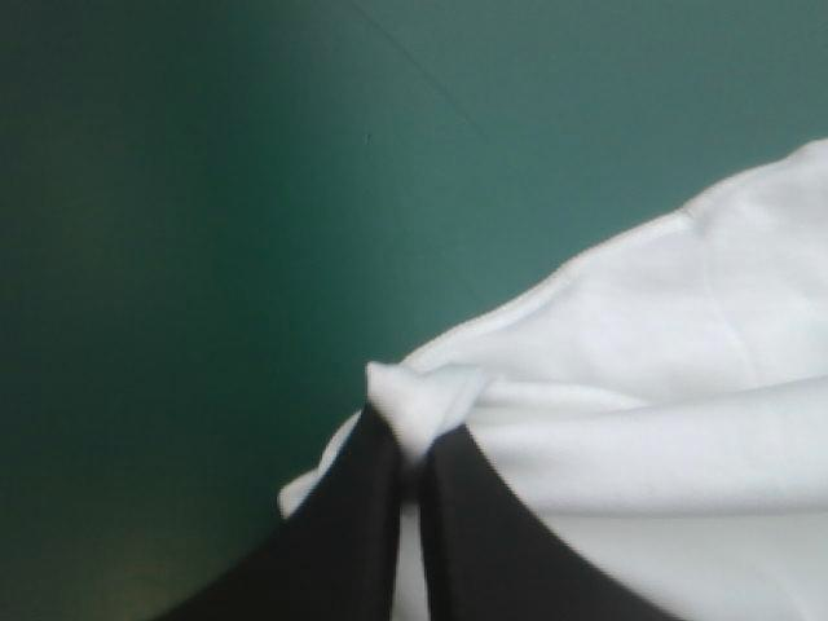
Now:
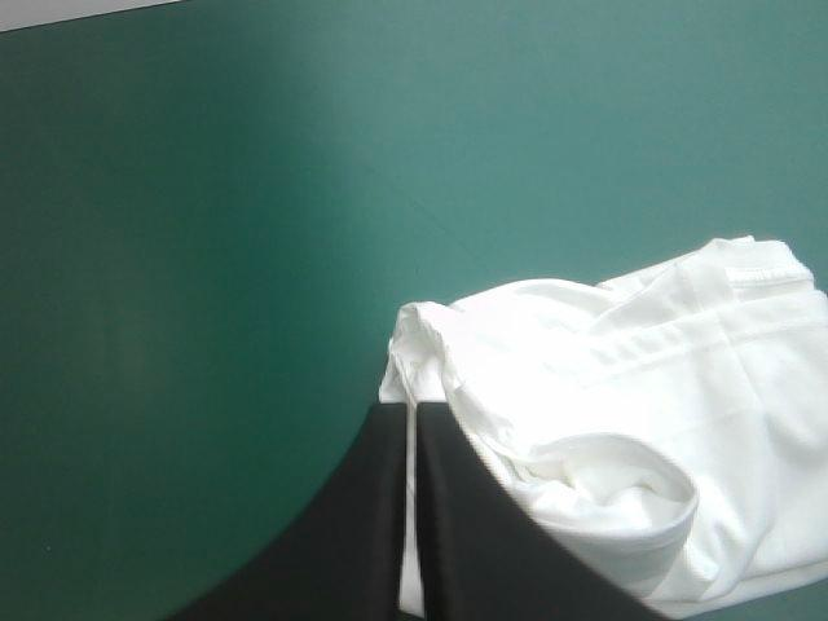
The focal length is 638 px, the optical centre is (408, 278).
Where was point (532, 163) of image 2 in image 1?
out of view
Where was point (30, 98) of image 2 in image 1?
out of view
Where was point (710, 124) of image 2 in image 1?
out of view
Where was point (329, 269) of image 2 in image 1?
[220, 130]
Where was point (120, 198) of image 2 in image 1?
out of view
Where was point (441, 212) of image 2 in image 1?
[412, 35]
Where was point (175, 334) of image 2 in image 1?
out of view
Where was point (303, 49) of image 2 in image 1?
out of view
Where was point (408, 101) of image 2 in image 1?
out of view
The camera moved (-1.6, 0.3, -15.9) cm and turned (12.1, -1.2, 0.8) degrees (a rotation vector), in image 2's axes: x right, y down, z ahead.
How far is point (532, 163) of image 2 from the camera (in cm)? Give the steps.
In image 1: out of view, so can't triangulate
Estimated depth ≈ 44.8 cm
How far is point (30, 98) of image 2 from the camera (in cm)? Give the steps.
In image 1: out of view, so can't triangulate
Estimated depth ≈ 50.4 cm
